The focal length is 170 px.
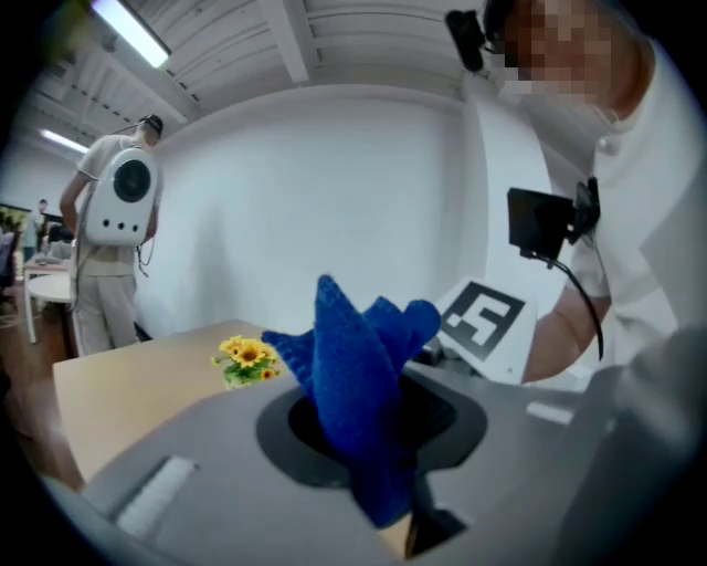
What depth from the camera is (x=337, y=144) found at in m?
0.83

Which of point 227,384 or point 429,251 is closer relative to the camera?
point 227,384

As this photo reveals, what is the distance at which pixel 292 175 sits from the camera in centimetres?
85.7

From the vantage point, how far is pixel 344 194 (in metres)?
0.84

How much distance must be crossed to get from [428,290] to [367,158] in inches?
31.79

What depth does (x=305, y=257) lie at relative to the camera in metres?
0.86

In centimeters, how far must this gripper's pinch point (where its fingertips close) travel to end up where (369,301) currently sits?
73.5

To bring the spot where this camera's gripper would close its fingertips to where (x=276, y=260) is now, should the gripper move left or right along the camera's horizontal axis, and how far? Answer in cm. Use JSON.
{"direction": "left", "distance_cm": 45.8}

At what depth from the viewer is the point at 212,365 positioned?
483mm

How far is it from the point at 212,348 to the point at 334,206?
92.4 cm

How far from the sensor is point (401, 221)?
2.691 ft

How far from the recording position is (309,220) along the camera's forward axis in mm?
854

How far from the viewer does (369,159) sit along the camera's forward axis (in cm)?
82.2

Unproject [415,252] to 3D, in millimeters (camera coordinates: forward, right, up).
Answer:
(819, 300, 148)

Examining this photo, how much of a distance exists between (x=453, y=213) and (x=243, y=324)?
1365 millimetres

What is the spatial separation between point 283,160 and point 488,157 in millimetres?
1184

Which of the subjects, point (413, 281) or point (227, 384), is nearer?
point (227, 384)

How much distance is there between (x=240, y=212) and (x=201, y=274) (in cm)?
52.1

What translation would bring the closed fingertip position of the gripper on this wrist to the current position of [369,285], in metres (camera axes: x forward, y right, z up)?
(0.730, 0.054, 0.032)

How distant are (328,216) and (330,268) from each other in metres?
0.28

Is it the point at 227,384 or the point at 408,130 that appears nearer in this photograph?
the point at 227,384

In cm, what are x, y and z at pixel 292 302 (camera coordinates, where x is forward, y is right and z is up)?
(86.8, -35.5, -11.4)

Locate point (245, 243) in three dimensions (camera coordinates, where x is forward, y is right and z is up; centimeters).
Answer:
(88.6, -67.5, 22.9)

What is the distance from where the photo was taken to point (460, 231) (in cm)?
79.9

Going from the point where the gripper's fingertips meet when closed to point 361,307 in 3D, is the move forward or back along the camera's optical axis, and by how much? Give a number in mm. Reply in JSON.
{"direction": "forward", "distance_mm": 734}
